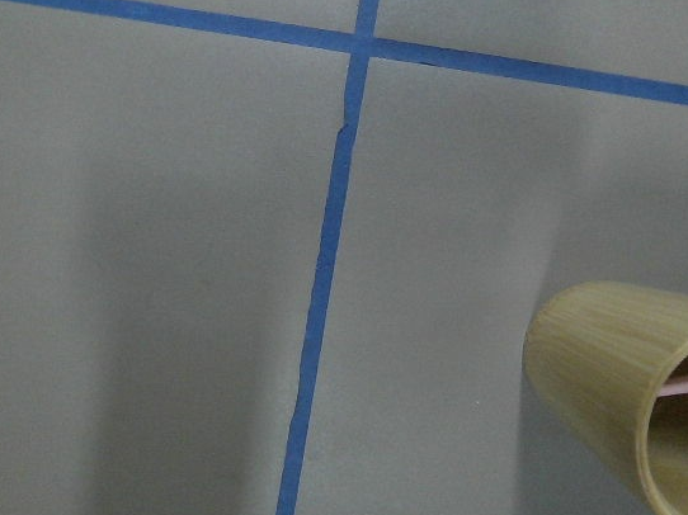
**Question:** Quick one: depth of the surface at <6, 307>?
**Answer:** about 322 mm

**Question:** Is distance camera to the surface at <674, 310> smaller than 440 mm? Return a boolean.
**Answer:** true

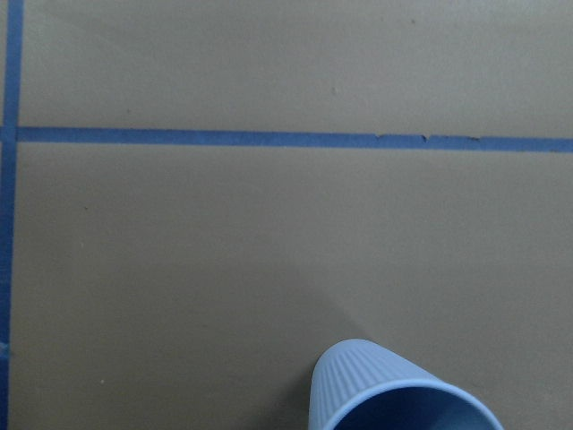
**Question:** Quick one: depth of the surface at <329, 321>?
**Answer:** about 268 mm

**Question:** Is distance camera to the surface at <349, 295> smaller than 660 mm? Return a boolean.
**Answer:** true

